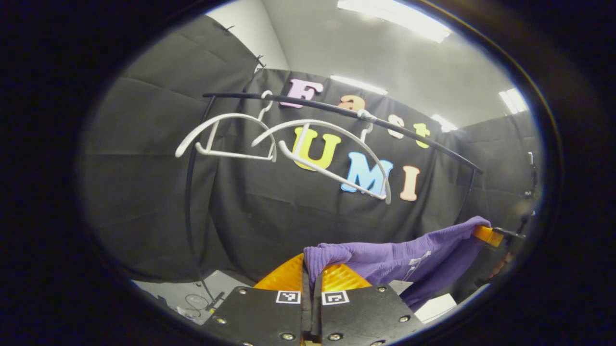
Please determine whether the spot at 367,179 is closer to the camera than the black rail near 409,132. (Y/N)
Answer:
N
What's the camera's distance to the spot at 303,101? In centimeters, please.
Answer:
Maybe 32.7 centimeters.
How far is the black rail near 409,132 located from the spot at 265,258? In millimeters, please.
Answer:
They're about 1182 millimeters apart.
